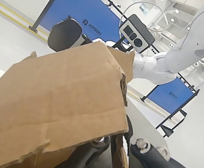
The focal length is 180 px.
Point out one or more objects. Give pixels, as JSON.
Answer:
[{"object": "carton", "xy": [41, 101]}]

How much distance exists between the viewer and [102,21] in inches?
121.24

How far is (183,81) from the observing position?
13.969 ft

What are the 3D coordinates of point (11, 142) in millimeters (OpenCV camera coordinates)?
(-33, 21, 63)

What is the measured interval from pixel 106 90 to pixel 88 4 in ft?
10.17

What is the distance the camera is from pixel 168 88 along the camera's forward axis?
13.261ft

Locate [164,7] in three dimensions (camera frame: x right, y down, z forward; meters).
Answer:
(2.117, -2.606, 5.893)

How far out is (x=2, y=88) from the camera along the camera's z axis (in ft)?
0.30

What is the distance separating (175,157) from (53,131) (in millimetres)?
362

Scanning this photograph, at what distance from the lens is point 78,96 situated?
75 mm

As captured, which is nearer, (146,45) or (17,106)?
(17,106)

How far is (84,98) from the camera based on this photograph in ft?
0.24

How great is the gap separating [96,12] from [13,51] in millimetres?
1506

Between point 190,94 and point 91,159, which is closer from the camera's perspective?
point 91,159

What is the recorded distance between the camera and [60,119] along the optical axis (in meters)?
0.07

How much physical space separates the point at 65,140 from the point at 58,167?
2.3 cm

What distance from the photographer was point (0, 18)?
246.0cm

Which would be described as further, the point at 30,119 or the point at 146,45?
the point at 146,45
